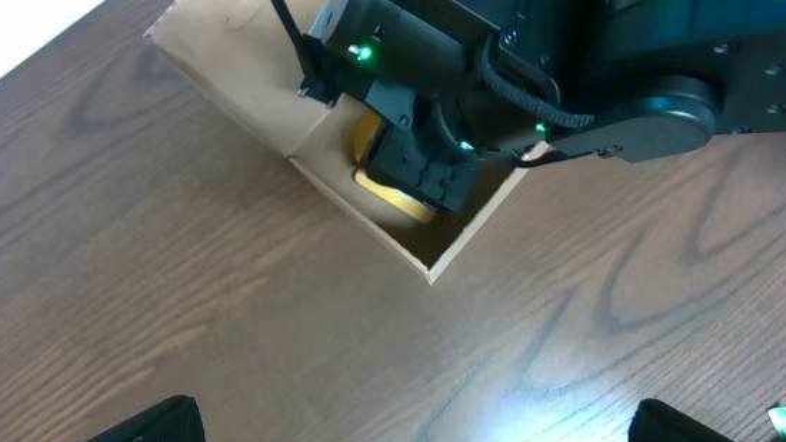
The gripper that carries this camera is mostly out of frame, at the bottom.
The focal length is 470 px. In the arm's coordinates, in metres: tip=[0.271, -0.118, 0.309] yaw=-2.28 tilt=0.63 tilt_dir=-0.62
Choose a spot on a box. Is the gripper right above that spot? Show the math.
Box: pixel (222, 37)
Spot straight below the gripper: (432, 358)
Gap right in the picture ≈ -0.168 m
Gap up in the picture ≈ 0.255 m
Picture right, in the arm's axes = (cos(yaw), sin(yaw)) = (cos(-2.28), sin(-2.28)) = (-0.651, -0.759)
Picture up, in the arm's axes = (-sin(yaw), cos(yaw)) = (0.759, -0.651)
Move = gap right × picture right + gap up × picture up = -0.168 × (-0.651, -0.759) + 0.255 × (0.759, -0.651) = (0.303, -0.038) m
Goal = tip + move = (0.271, -0.118) + (0.303, -0.038) = (0.574, -0.156) m
Length of the move = √(0.303² + (-0.038)²) = 0.305 m
Lined up (within 0.02 m)? 0.305 ≥ 0.02, so no
